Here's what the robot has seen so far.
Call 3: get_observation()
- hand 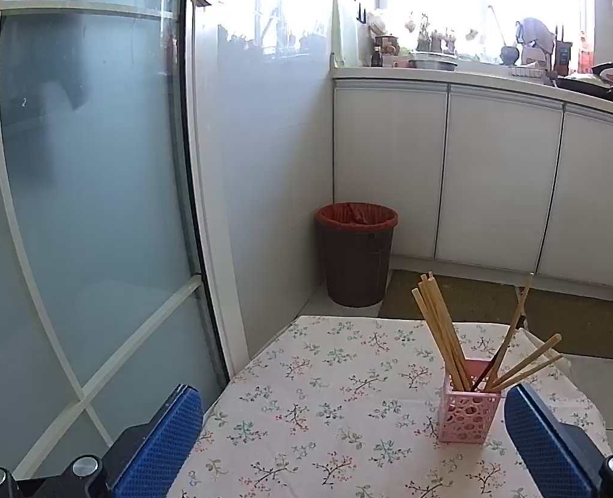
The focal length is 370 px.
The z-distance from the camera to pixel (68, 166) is 0.30 meters.
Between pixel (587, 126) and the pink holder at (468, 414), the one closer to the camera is the pink holder at (468, 414).
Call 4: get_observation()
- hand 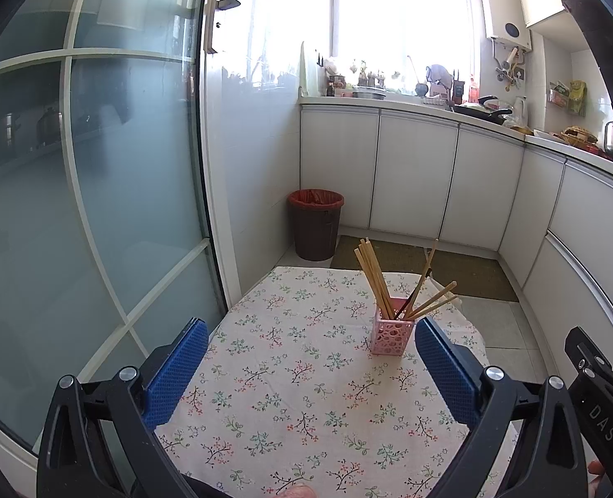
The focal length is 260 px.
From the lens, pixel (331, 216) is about 1.15 meters away.
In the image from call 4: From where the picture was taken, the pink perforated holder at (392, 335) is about 0.45 meters away.
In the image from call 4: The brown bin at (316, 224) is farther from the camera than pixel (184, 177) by 0.74 meters.
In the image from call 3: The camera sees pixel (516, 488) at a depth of 0.35 meters.
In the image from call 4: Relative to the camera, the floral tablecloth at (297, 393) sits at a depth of 0.40 meters.
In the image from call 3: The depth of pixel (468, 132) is 1.13 meters.
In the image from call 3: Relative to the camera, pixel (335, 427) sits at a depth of 0.49 meters.
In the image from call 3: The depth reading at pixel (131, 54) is 0.34 meters.
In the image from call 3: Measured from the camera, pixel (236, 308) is 0.63 meters away.
